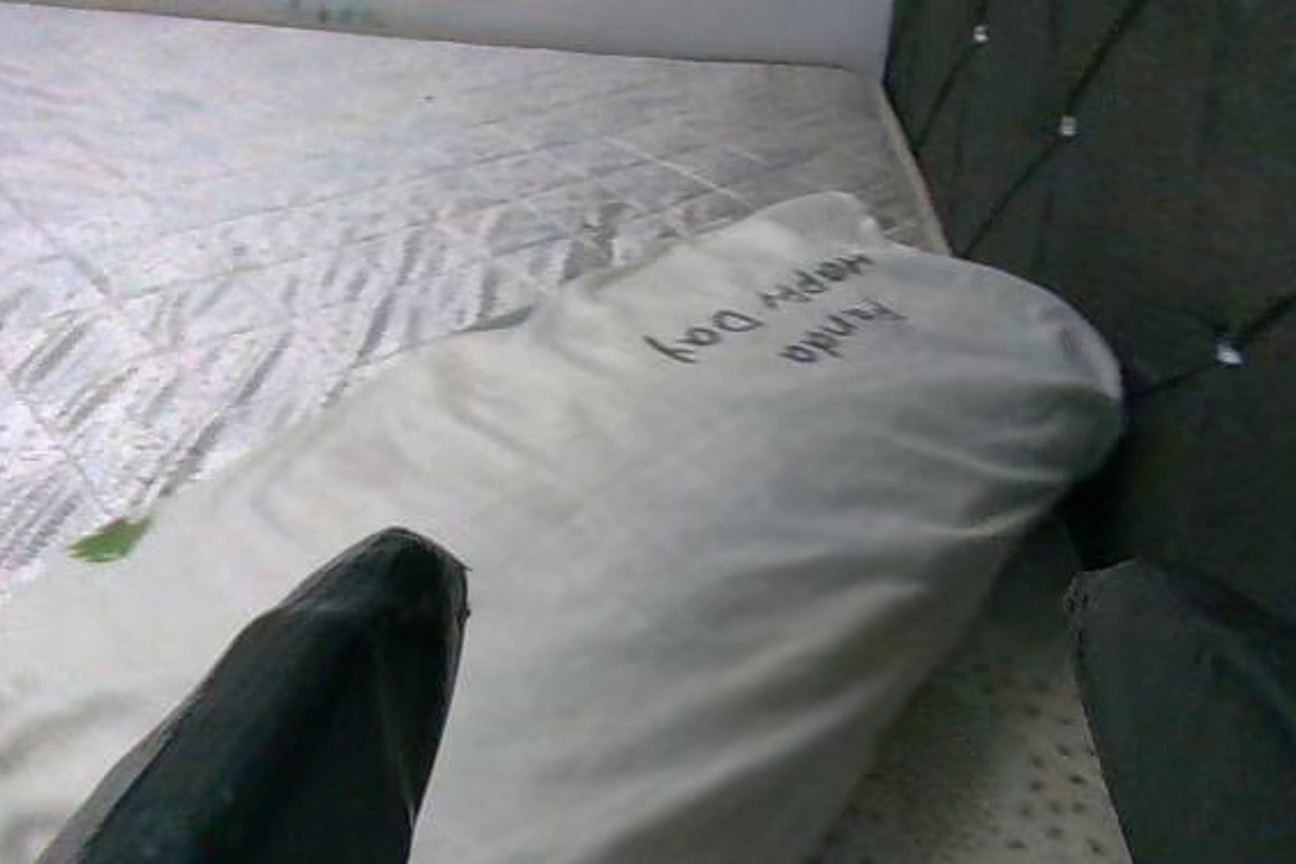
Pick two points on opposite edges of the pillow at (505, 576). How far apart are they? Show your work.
Actual size ≈ 29.5 cm
Opposite edges: (305, 427), (831, 820)
Size in the image = √((831 − 305)² + (820 − 427)²) = 657 px
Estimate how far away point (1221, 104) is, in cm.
46.9
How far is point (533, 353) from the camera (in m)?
0.46
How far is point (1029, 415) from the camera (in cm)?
49.8
